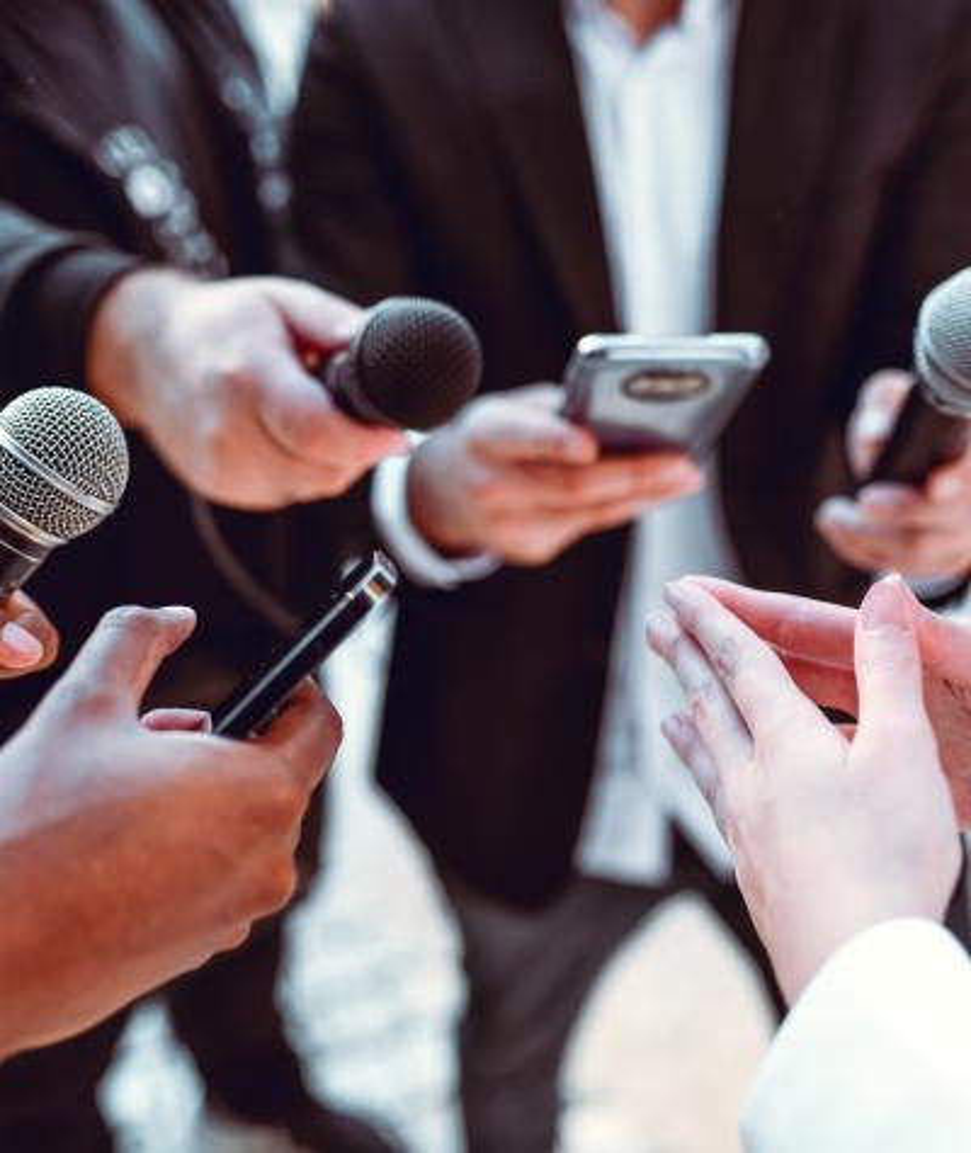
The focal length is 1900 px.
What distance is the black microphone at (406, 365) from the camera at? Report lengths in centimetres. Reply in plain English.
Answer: I'd say 74.2cm.
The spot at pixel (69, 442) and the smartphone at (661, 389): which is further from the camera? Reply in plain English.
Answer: It would be the smartphone at (661, 389).
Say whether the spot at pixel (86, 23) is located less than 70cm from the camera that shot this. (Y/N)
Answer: N
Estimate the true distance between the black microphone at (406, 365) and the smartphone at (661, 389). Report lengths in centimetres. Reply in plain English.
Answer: Straight line: 14.8cm.
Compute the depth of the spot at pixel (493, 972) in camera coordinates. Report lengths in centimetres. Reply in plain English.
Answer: Depth: 122.0cm.
